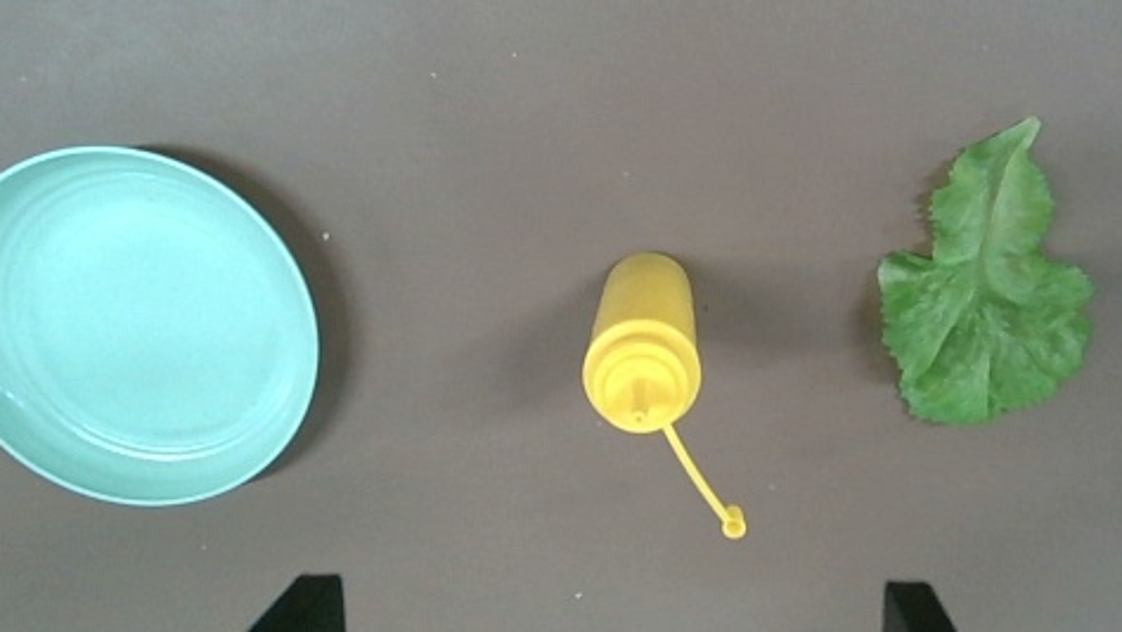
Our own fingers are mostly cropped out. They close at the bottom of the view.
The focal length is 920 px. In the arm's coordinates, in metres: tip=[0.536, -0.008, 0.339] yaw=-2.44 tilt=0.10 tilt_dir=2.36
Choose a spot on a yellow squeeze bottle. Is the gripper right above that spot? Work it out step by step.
Yellow squeeze bottle: pixel (642, 372)
Spot straight below the gripper: (651, 246)
Error right in the picture ≈ -0.001 m
Error up in the picture ≈ -0.021 m
Picture right, in the arm's axes = (cos(yaw), sin(yaw)) = (cos(-2.44), sin(-2.44)) = (-0.764, -0.645)
Picture up, in the arm's axes = (-sin(yaw), cos(yaw)) = (0.645, -0.764)
Move = error right × picture right + error up × picture up = -0.001 × (-0.764, -0.645) + (-0.021) × (0.645, -0.764) = (-0.013, 0.017) m
New position = tip + move = (0.536, -0.008) + (-0.013, 0.017) = (0.523, 0.009) m
Distance to move = √((-0.013)² + 0.017²) = 0.021 m
Lined up (within 0.02 m)? 0.021 ≥ 0.02, so no
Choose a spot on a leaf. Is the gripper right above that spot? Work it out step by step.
Leaf: pixel (985, 323)
Spot straight below the gripper: (651, 246)
Error right in the picture ≈ 0.182 m
Error up in the picture ≈ -0.044 m
Picture right, in the arm's axes = (cos(yaw), sin(yaw)) = (cos(-2.44), sin(-2.44)) = (-0.764, -0.645)
Picture up, in the arm's axes = (-sin(yaw), cos(yaw)) = (0.645, -0.764)
Move = error right × picture right + error up × picture up = 0.182 × (-0.764, -0.645) + (-0.044) × (0.645, -0.764) = (-0.167, -0.084) m
New position = tip + move = (0.536, -0.008) + (-0.167, -0.084) = (0.369, -0.092) m
Distance to move = √((-0.167)² + (-0.084)²) = 0.187 m
Lined up (within 0.02 m)? 0.187 ≥ 0.02, so no
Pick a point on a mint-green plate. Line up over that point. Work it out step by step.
Mint-green plate: pixel (126, 330)
Spot straight below the gripper: (651, 246)
Error right in the picture ≈ -0.287 m
Error up in the picture ≈ -0.044 m
Picture right, in the arm's axes = (cos(yaw), sin(yaw)) = (cos(-2.44), sin(-2.44)) = (-0.764, -0.645)
Picture up, in the arm's axes = (-sin(yaw), cos(yaw)) = (0.645, -0.764)
Move = error right × picture right + error up × picture up = -0.287 × (-0.764, -0.645) + (-0.044) × (0.645, -0.764) = (0.191, 0.219) m
New position = tip + move = (0.536, -0.008) + (0.191, 0.219) = (0.727, 0.211) m
Distance to move = √(0.191² + 0.219²) = 0.291 m
Lined up before the move (within 0.02 m)? 0.291 ≥ 0.02, so no
